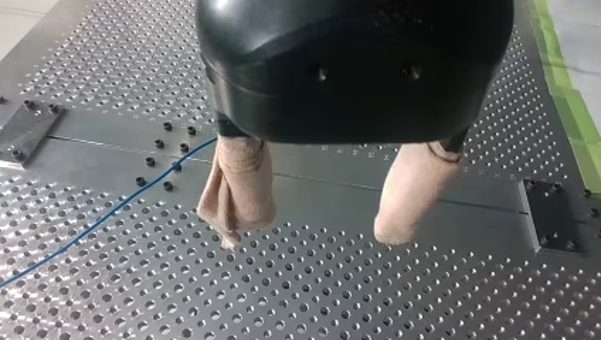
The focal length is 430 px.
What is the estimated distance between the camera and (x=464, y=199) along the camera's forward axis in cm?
51.3

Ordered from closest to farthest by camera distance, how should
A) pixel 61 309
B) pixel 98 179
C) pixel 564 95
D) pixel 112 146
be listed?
pixel 61 309
pixel 98 179
pixel 112 146
pixel 564 95

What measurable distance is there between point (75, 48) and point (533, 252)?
65.3cm

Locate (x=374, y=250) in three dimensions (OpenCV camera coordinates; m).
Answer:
(0.074, 0.071, 0.456)

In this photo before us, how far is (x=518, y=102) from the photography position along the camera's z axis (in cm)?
63.9

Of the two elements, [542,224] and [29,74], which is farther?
[29,74]

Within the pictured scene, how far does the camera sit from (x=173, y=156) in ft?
1.669

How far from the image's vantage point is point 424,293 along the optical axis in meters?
0.432

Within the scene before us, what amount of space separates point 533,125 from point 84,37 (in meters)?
0.660

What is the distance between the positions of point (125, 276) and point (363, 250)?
23.7 centimetres

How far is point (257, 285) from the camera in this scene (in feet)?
1.374

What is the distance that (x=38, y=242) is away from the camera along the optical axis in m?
0.424

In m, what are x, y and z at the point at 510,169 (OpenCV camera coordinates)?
(0.262, -0.018, 0.551)

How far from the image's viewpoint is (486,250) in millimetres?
471

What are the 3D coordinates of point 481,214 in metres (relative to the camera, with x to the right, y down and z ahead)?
(0.204, 0.036, 0.501)

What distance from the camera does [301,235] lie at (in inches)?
18.05

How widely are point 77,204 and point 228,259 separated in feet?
0.569

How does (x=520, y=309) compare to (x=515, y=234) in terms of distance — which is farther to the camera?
(x=515, y=234)

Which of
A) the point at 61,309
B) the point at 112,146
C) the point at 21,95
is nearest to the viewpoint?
the point at 61,309

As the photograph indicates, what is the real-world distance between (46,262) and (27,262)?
18 mm

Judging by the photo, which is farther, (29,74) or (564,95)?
(564,95)

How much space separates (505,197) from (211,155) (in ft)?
1.170

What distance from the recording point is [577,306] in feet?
1.439
